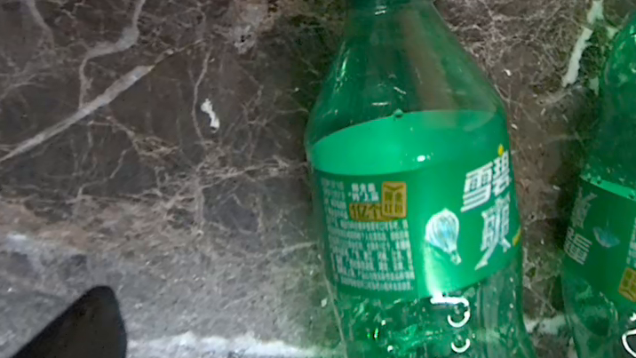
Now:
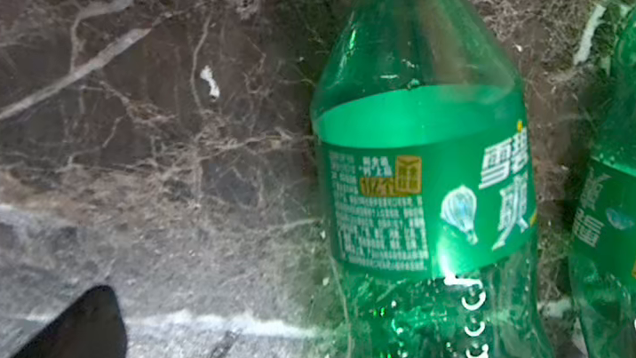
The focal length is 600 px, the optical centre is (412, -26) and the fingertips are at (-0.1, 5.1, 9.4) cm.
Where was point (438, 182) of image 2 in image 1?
[421, 206]
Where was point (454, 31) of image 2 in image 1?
[438, 60]
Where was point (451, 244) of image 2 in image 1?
[436, 265]
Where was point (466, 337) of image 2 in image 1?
[453, 353]
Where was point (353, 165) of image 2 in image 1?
[342, 191]
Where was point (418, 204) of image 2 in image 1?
[404, 228]
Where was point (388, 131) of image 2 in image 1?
[376, 157]
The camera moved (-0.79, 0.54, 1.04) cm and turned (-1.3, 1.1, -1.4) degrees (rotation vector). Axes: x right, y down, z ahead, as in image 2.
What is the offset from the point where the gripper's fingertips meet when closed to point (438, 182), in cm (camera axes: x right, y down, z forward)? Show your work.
Same point in image 1: (421, 206)
Lens distortion: small
Corrected for the turn = (421, 206) rotated by (1.3, -1.1, 1.4) degrees = (404, 190)
Shift in x = 404 − 438 = -34 px
Pixels from centre = 404 − 412 = -8 px
Depth = (focal length × move right − pixels from centre × move ahead) ÷ shift = (600 × (-0.79) − (-8) × 1.04) ÷ (-34) = (-474 − (-8.32)) ÷ (-34) = -465.68 ÷ (-34) = 13.7 cm
Right of the camera ≈ 0.6 cm
Down from the camera ≈ 4.4 cm
Offset = (right, down, depth) − fingertips = (0.6, 4.4, 13.7) − (-0.1, 5.1, 9.4) = (0.7, -0.7, 4.3) cm
Between the fingers? no
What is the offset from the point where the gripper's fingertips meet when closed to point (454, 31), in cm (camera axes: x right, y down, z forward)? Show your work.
Same point in image 1: (438, 60)
Lens distortion: small
Corrected for the turn = (438, 60) rotated by (1.3, -1.1, 1.4) degrees = (424, 47)
Shift in x = 424 − 454 = -30 px
Pixels from centre = 424 − 412 = 12 px
Depth = (focal length × move right − pixels from centre × move ahead) ÷ shift = (600 × (-0.79) − 12 × 1.04) ÷ (-30) = (-474 − 12.48) ÷ (-30) = -486.48 ÷ (-30) = 16.2 cm
Right of the camera = (x − centre x) × depth ÷ focal length = (454 − 412) × 16.2 ÷ 600 = 1.1 cm
Down from the camera = (y − centre y) × depth ÷ focal length = (31 − (-26)) × 16.2 ÷ 600 = 1.5 cm
Offset = (right, down, depth) − fingertips = (1.1, 1.5, 16.2) − (-0.1, 5.1, 9.4) = (1.2, -3.6, 6.8) cm
Between the fingers? no
